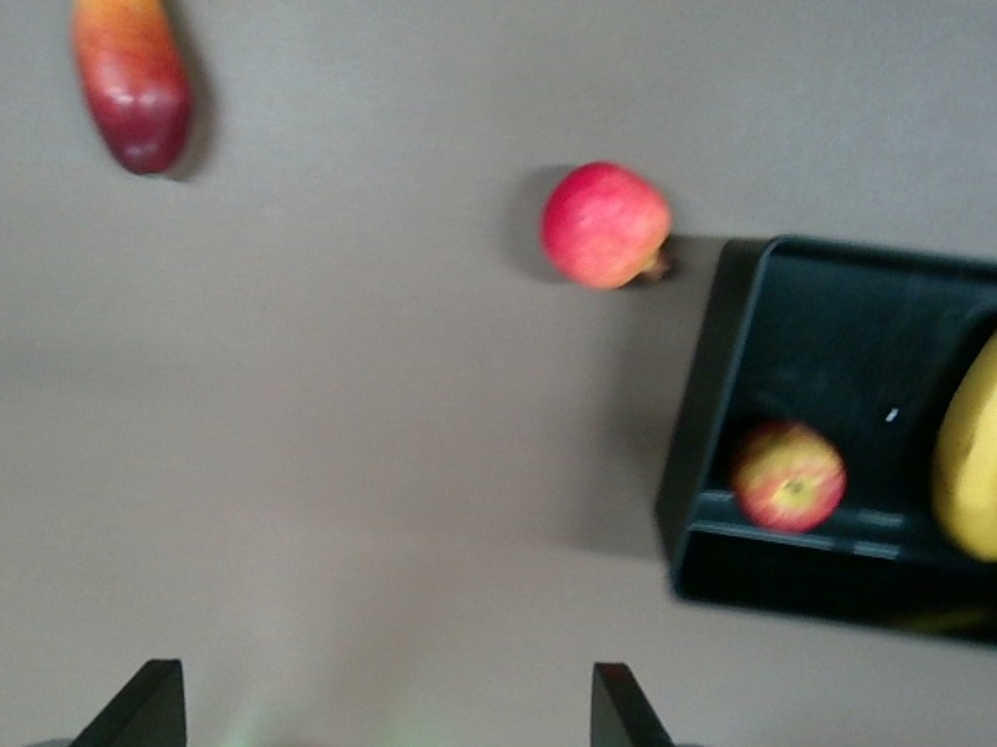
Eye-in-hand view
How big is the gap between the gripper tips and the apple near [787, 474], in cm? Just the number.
38.6
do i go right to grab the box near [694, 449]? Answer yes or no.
Yes
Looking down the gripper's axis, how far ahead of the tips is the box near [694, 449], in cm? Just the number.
29.3
